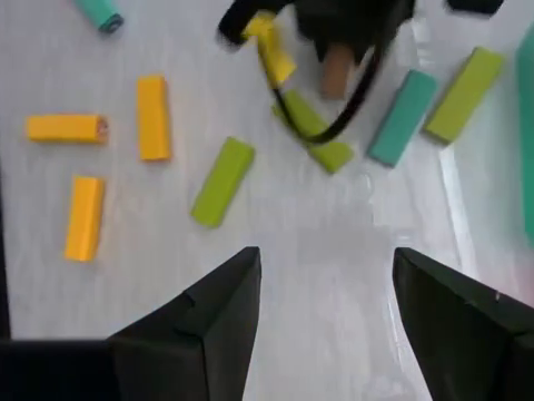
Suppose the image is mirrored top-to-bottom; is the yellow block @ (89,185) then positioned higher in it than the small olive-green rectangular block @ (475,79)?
yes
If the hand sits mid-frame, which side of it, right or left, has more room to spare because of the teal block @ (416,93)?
left
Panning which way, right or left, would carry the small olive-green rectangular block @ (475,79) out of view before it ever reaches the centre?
left
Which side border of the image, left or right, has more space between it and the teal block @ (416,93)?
left
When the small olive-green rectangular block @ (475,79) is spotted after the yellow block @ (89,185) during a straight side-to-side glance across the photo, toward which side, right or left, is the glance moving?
right
